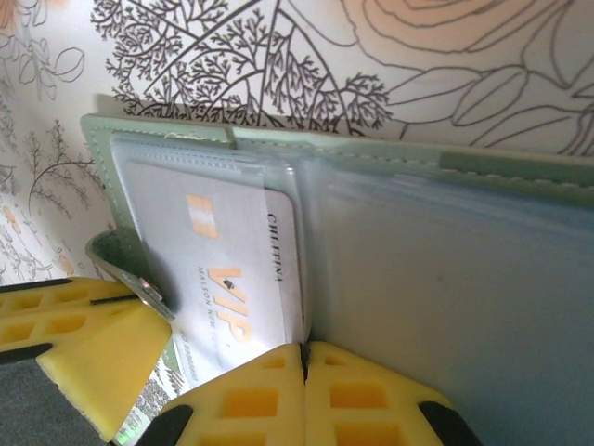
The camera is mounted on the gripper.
> Along the viewing direction, how far away is the spot at pixel <466, 413>? (in centimetres)
Approx. 7.4 cm
> Along the viewing direction, how far away is the blue-grey inner panel at pixel <445, 280>? (in centimetres)
Approx. 6.4 cm
> Along the viewing direction, how far away is the white credit card marked VIP at pixel <224, 269>? (in centimetres)
Approx. 9.6 cm
> Along the viewing direction, how far away is the spot at pixel <173, 86>? (in centimetres)
Approx. 8.7 cm
> Along the viewing direction, how far away is the spot at pixel <304, 122>? (in centimetres)
Approx. 7.1 cm
> Along the viewing direction, how far away is the spot at pixel <481, 318>? (in centimetres)
Approx. 6.3 cm
> How far from the camera would you say the spot at pixel <219, 303> is? (in centimetres)
Approx. 10.4 cm
